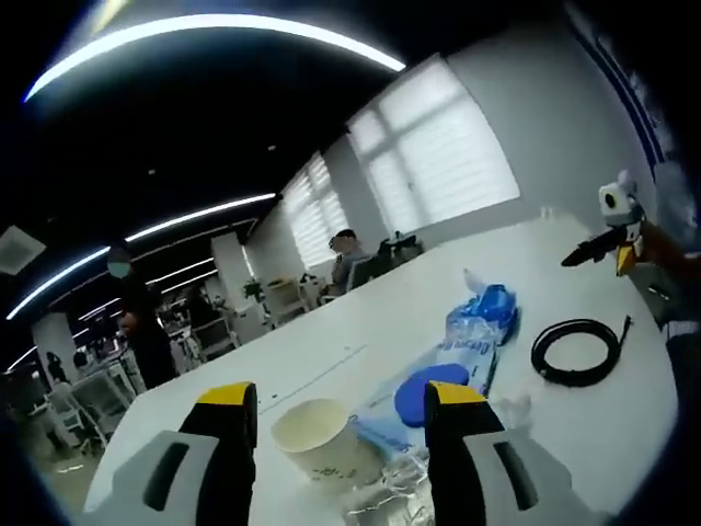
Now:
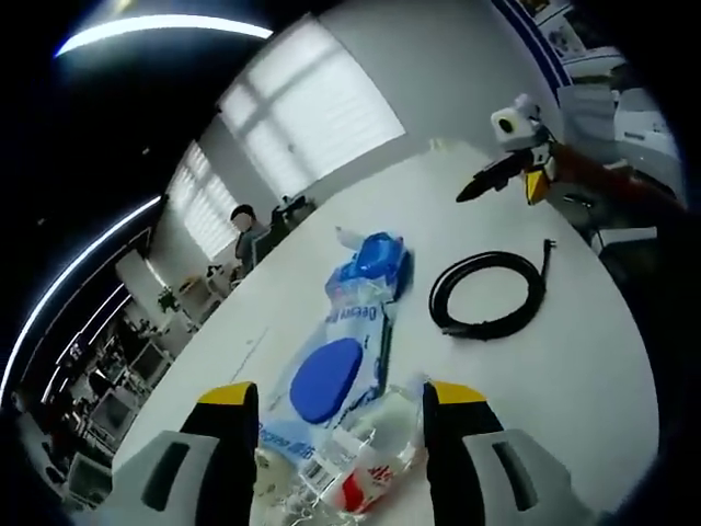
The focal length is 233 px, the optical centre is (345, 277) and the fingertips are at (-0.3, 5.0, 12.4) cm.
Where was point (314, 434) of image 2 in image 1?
[412, 434]
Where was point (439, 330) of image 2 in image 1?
[536, 372]
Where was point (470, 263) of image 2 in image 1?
[568, 326]
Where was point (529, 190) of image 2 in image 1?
[619, 263]
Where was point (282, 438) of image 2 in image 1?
[377, 433]
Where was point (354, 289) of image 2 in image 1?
[470, 326]
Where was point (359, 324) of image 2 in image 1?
[470, 355]
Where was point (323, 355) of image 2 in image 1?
[431, 374]
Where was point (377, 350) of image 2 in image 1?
[484, 378]
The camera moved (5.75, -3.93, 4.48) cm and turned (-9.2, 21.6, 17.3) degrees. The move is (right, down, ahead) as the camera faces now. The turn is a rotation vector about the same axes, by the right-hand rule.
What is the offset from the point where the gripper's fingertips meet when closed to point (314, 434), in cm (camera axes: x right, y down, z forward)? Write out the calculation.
In image 1: (412, 434)
Lens distortion: too large to triangulate
Depth by eye ≈ 18.4 cm
Right of the camera ≈ -3.0 cm
Down from the camera ≈ 15.0 cm
From the fingertips = (right, down, depth) - fingertips = (-3.0, 15.0, 18.4) - (-0.3, 5.0, 12.4) = (-2.7, 10.0, 6.0) cm
Between the fingers? no
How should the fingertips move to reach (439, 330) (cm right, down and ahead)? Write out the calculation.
In image 1: (536, 372)
Lens distortion: too large to triangulate
Depth by eye ≈ 23.0 cm
Right of the camera ≈ 10.0 cm
Down from the camera ≈ 5.6 cm
From the fingertips = (right, down, depth) - fingertips = (10.0, 5.6, 23.0) - (-0.3, 5.0, 12.4) = (10.3, 0.6, 10.6) cm
Between the fingers? no
